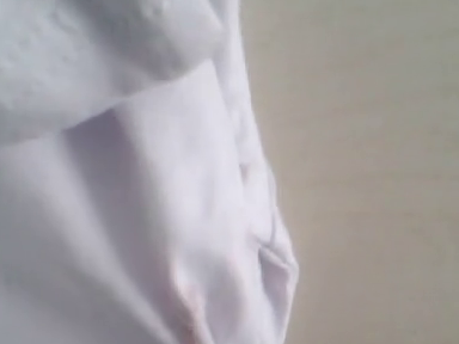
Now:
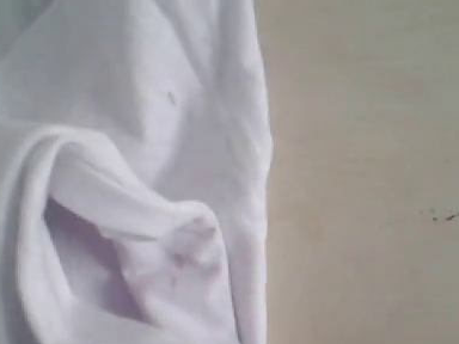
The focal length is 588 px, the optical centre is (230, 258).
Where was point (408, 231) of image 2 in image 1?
out of view
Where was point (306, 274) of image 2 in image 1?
out of view
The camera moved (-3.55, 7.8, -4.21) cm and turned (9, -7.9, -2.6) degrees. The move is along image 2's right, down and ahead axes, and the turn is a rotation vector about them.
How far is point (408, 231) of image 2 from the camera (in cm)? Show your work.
In image 1: out of view, so can't triangulate
Depth by eye ≈ 18.1 cm
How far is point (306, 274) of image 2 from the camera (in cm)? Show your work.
In image 1: out of view, so can't triangulate
Depth by eye ≈ 18.7 cm
